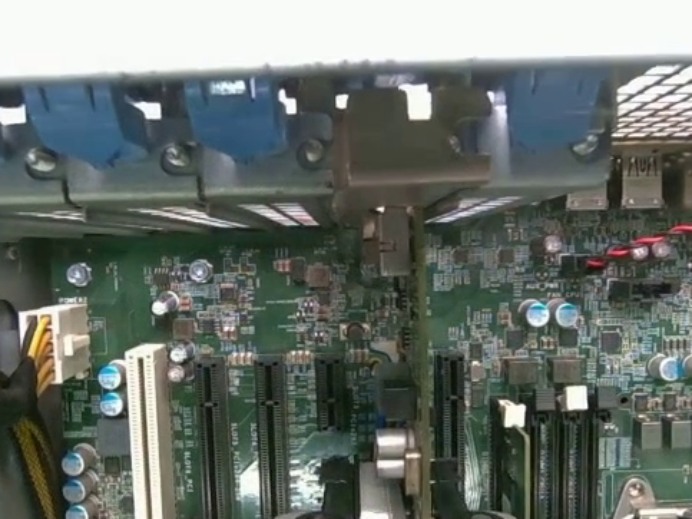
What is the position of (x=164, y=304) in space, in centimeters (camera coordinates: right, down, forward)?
(-6.1, 1.5, 18.9)

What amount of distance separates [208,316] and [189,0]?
0.520 feet

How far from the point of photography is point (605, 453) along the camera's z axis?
193 mm

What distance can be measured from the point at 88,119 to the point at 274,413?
13.9 centimetres

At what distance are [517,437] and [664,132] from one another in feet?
0.323

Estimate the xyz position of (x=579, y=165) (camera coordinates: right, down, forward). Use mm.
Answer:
(35, -14, 85)

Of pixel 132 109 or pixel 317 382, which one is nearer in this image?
pixel 132 109

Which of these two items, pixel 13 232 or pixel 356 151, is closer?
pixel 356 151

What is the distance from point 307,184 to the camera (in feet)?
0.282

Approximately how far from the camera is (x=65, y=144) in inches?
2.94

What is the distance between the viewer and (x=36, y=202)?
3.41 inches

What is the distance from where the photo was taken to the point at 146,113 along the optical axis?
3.19 inches

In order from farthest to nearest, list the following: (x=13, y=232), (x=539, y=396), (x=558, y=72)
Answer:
(x=539, y=396) → (x=13, y=232) → (x=558, y=72)

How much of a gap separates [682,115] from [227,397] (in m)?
0.157

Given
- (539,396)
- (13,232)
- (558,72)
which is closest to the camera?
(558,72)

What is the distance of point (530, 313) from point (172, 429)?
129mm

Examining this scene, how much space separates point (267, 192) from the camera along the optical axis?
3.43 inches

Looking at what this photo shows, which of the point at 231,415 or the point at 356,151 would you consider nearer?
the point at 356,151

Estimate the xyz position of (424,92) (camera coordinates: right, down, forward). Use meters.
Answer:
(0.012, -0.024, 0.084)

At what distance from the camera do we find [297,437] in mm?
193

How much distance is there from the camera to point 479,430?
7.60 inches

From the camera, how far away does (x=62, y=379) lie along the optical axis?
174mm

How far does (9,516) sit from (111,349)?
0.060 meters
